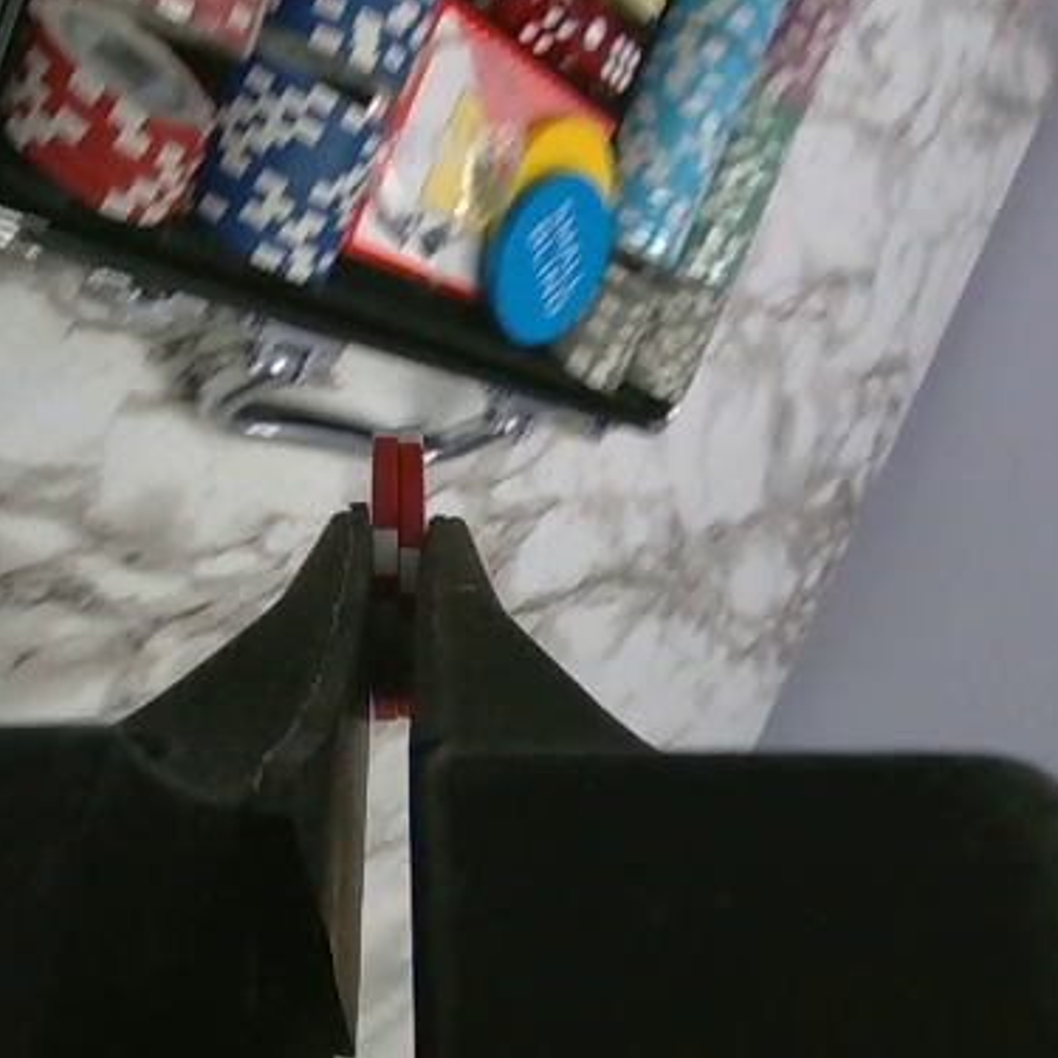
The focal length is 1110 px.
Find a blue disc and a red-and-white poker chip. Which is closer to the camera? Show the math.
Blue disc: pixel (551, 246), depth ≈ 31.4 cm
Red-and-white poker chip: pixel (108, 114), depth ≈ 19.6 cm
Compare the depths: 19.6 < 31.4
Answer: red-and-white poker chip
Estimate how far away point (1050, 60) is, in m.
0.72
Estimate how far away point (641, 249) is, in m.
0.34
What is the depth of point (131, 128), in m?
0.20
